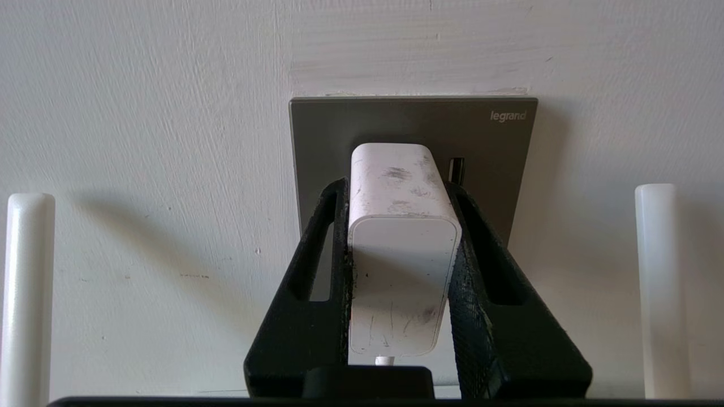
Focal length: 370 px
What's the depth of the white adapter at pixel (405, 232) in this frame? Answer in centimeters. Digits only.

9.7

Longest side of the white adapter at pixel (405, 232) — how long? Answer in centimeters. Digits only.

7.1

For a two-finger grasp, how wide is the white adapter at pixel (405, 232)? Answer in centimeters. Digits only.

2.9

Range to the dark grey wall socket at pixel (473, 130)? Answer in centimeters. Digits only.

13.9

